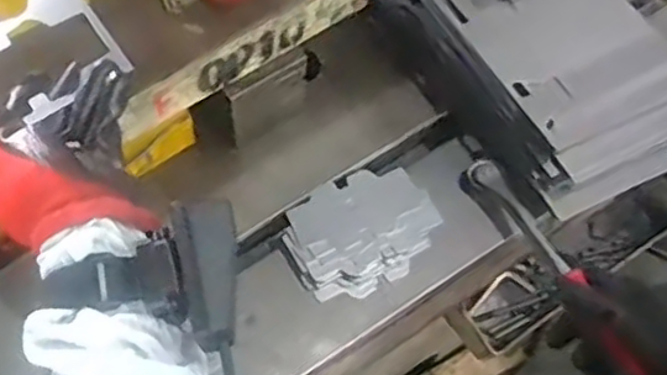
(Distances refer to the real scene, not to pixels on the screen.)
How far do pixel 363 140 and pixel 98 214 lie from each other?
36.9 cm

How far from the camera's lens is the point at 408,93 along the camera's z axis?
723mm

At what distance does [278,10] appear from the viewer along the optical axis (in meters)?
0.59

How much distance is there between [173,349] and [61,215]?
86mm

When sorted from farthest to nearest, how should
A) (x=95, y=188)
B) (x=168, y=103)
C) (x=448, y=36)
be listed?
(x=448, y=36)
(x=168, y=103)
(x=95, y=188)

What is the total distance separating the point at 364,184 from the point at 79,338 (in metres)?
0.35

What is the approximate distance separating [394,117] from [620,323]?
272mm

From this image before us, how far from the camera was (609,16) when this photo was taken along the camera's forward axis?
659 mm

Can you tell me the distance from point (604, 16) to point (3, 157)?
1.632 ft

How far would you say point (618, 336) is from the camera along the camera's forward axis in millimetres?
554

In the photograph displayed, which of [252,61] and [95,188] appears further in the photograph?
[252,61]

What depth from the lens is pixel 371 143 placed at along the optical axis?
69.6cm

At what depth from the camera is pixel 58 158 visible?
38.5cm

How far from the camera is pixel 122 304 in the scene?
344 millimetres

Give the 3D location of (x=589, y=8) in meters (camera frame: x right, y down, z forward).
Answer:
(0.210, -0.148, 0.662)

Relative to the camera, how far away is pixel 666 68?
653 mm

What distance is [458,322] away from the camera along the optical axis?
87.5cm

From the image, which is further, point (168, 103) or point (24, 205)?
point (168, 103)

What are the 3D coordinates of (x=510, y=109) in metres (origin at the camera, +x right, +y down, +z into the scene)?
(0.142, -0.062, 0.635)

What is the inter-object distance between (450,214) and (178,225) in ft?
1.14

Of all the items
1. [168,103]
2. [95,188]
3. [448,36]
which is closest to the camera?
[95,188]

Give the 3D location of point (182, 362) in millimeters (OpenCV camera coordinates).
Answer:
(-72, 83, 349)
